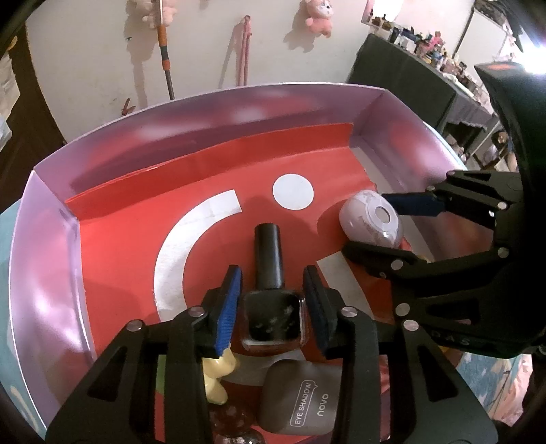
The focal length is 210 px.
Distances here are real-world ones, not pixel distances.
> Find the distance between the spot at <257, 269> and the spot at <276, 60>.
118.0 centimeters
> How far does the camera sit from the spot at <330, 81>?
113.4 centimeters
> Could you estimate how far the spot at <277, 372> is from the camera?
8.9 centimeters
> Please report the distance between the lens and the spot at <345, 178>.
17.3 centimeters
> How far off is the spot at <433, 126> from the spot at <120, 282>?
122.6 centimeters
